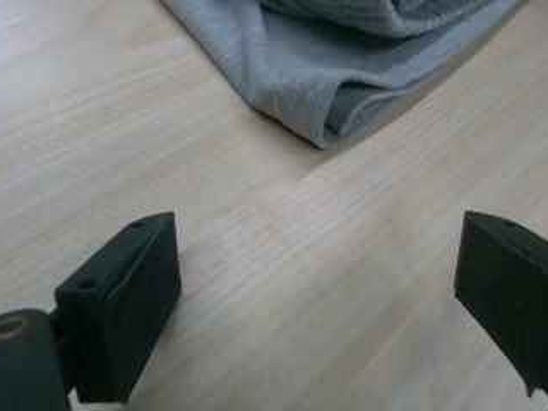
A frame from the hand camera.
Q: When you look at this picture and think about how far things are from the camera, which would you say is nearer, the garment @ (x=329, y=84) or the point at (x=398, y=79)? Reply in plain English.
A: The garment @ (x=329, y=84) is closer to the camera.
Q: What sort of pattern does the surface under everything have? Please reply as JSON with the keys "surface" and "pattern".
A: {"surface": "light wood-look tabletop", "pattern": "streaky wood grain"}
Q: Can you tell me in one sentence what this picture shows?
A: A folded piece of grey fabric lies on a pale wooden surface, with the dark jaws of a gripper reaching in from either side.
Q: I'd like the distance from the camera to the point at (x=225, y=29). Reply in plain English.
A: Looks like 5.8 inches.
Q: Checking: how far is the point at (x=77, y=57) from my camera right now? Reply in plain English.
A: That's 5.5 inches.
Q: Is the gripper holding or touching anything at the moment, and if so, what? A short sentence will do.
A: No, its jaws are open with nothing between them.
